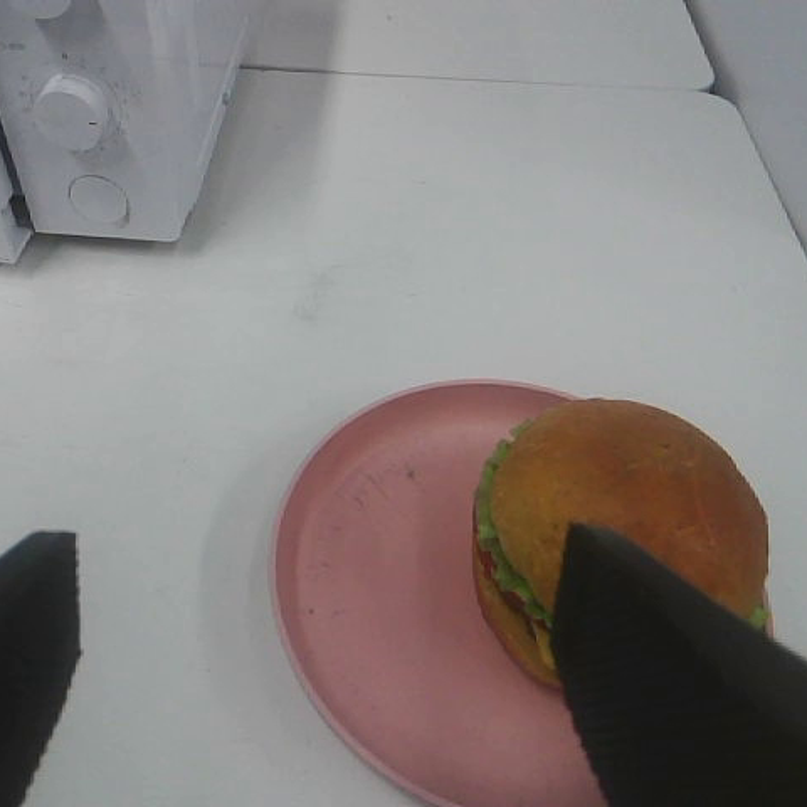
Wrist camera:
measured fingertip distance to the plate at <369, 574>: 28.1 cm
